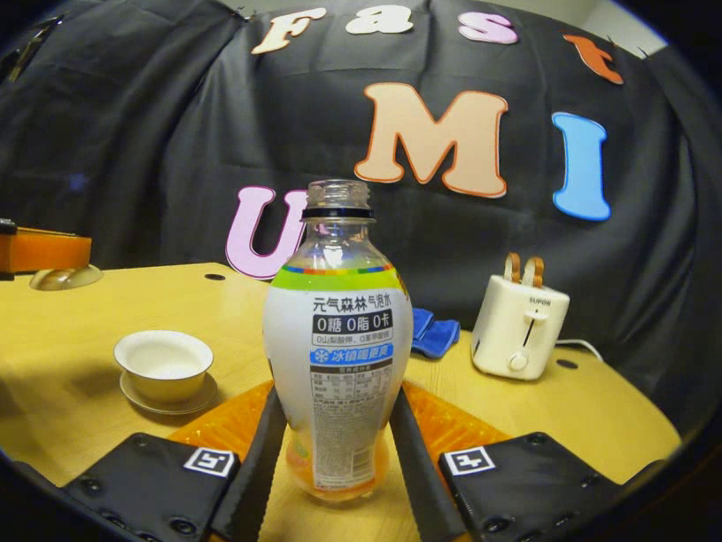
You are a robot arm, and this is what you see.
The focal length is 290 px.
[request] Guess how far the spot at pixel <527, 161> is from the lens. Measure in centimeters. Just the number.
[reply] 61.1
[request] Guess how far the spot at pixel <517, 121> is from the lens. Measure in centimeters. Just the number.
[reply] 59.1
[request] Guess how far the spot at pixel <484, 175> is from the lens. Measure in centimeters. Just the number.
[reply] 64.9
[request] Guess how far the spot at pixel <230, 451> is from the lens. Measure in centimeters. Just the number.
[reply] 7.1
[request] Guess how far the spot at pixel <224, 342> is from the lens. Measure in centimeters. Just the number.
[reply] 38.7
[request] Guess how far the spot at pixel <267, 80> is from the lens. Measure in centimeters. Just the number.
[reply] 81.9
